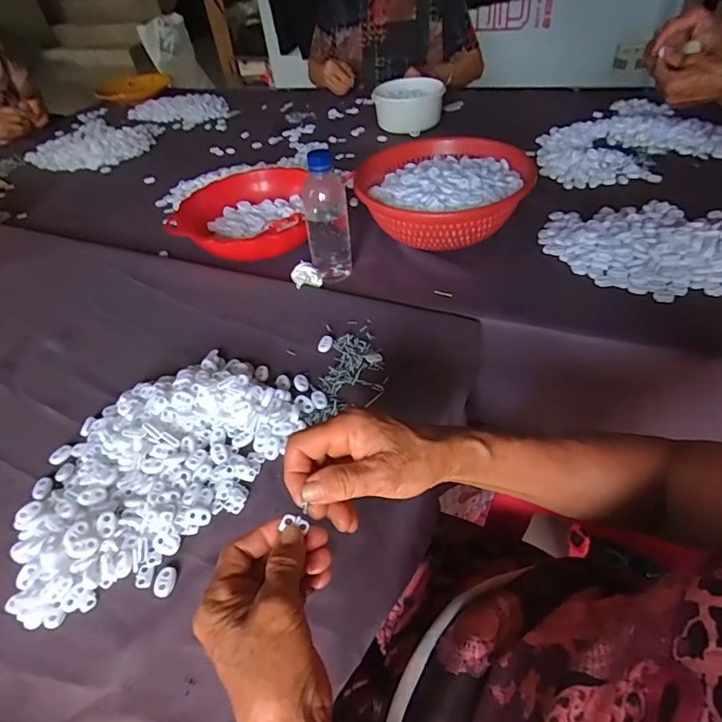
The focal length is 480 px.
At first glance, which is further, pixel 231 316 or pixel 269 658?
pixel 231 316

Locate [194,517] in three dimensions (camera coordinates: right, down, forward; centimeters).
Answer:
(-14.6, 13.8, 42.2)

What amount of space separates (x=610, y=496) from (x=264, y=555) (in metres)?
0.255

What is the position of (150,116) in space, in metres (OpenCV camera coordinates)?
(-0.606, -0.703, 1.380)

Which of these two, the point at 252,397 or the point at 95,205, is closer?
the point at 252,397

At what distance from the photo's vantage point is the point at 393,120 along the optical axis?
110.6 cm

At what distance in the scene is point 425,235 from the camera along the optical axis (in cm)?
67.1

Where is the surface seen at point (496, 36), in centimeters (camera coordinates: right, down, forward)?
(66.1, -158.3, 233.6)

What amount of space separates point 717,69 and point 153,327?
0.875m

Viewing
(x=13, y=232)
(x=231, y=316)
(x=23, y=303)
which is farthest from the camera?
(x=13, y=232)

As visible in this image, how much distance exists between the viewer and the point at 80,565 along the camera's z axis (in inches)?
15.43

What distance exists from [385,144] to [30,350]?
0.827 meters

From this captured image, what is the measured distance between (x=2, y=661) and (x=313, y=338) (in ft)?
1.321

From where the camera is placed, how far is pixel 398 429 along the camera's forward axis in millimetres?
315

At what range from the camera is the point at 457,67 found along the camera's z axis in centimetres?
132.5

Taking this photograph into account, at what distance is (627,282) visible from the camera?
0.621m

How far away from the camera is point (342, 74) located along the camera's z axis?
1251mm

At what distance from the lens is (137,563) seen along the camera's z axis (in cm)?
40.0

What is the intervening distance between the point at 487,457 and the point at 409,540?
0.158 metres

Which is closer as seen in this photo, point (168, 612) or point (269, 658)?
point (269, 658)

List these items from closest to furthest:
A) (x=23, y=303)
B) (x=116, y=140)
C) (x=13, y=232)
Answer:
(x=23, y=303) → (x=13, y=232) → (x=116, y=140)

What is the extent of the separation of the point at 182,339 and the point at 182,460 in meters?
0.207

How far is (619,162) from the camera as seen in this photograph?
2.795 ft
